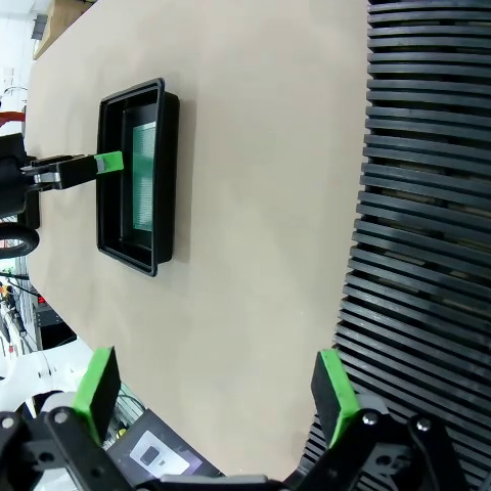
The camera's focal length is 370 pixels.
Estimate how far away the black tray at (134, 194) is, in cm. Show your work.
True size ≈ 18.8 cm
Opposite edges: (132, 266), (139, 85)
Size in the image = √((139 − 132)² + (266 − 85)²) = 181 px
Depth = focal length × true size ÷ size in the image = 370 × 18.8 ÷ 181 = 38.4 cm
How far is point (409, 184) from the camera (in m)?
0.169
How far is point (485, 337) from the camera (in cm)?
14.3
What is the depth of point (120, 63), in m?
0.428
